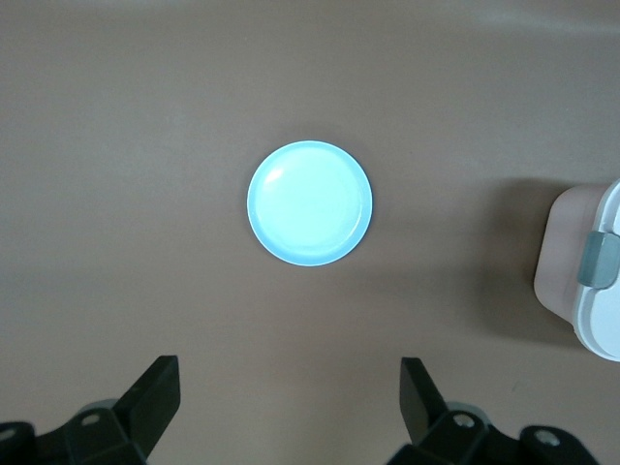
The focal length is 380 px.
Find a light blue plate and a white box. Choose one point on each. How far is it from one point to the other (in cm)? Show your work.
Light blue plate: pixel (311, 203), depth ≈ 57.3 cm
White box: pixel (597, 291), depth ≈ 43.7 cm
Offset in the image plane ≈ 35.5 cm
Depth offset = 57.3 - 43.7 = 13.6 cm
Distance = √(offset in the image plane² + depth offset²) = √(35.5² + 13.6²) = 38.0 cm
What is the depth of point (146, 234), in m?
0.584
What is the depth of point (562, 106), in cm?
56.0
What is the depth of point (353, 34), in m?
0.545
